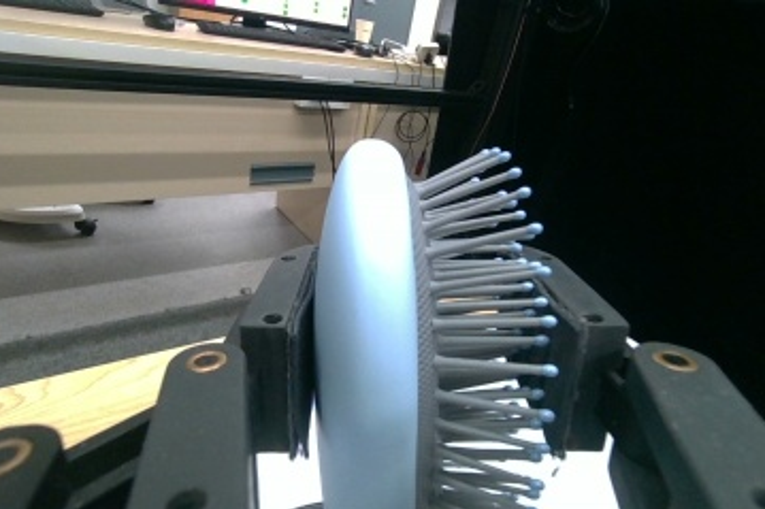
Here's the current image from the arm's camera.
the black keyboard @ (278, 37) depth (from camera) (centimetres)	136
